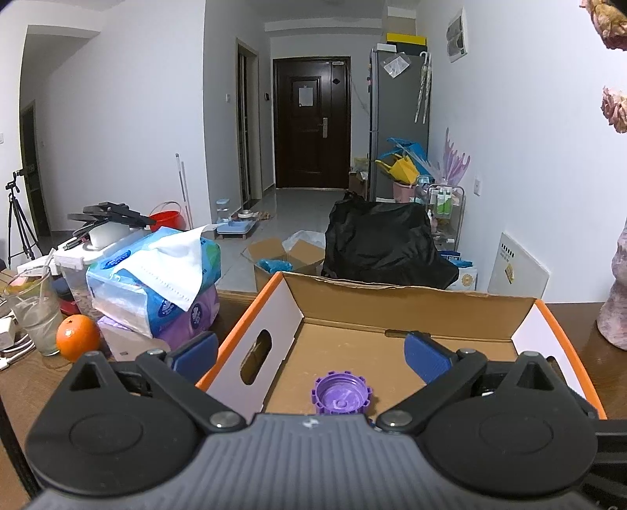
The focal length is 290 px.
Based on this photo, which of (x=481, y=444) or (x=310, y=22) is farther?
(x=310, y=22)

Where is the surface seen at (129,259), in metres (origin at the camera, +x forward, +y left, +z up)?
(0.248, 0.180, 0.002)

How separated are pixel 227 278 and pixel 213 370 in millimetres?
1886

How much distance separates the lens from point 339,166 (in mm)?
4356

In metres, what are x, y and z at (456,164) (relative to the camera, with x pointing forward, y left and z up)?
(1.774, -0.997, 0.668)

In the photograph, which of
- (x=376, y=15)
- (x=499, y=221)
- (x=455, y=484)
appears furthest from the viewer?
(x=376, y=15)

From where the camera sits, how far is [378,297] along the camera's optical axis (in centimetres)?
33.6

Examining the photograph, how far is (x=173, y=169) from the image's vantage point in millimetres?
2378

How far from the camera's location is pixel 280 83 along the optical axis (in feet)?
12.688

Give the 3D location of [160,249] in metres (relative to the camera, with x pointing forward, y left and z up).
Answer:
(0.285, 0.163, 0.013)

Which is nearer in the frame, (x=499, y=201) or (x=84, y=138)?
(x=499, y=201)

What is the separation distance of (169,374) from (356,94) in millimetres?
4589

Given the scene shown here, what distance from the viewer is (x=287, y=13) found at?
299.0cm

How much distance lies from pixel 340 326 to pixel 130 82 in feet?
9.917

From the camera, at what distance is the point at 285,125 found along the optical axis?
416.6cm

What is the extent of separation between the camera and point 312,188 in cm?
452.4

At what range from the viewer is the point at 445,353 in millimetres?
102

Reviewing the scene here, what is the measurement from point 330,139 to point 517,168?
3538 mm

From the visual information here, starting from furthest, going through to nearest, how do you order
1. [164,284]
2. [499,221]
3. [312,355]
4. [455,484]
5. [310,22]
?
[310,22]
[499,221]
[312,355]
[164,284]
[455,484]

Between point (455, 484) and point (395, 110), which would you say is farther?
point (395, 110)

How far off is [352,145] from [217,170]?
236.6cm

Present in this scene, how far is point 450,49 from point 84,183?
3.756 meters

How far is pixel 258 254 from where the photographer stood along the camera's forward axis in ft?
5.822
